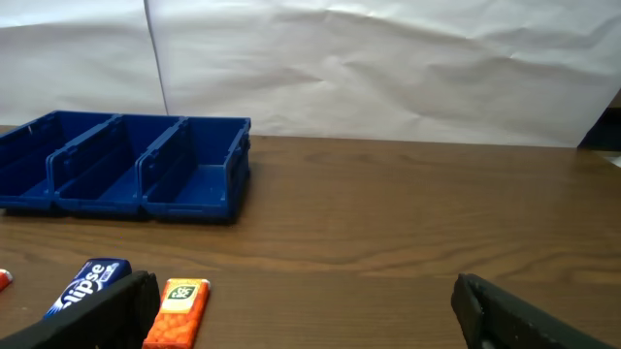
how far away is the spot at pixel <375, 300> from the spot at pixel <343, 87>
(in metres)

approximately 0.373 m

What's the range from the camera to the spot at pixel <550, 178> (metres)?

approximately 0.499 m

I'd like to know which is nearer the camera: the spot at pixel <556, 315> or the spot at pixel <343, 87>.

the spot at pixel <556, 315>

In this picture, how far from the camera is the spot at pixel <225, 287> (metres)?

approximately 0.301 m

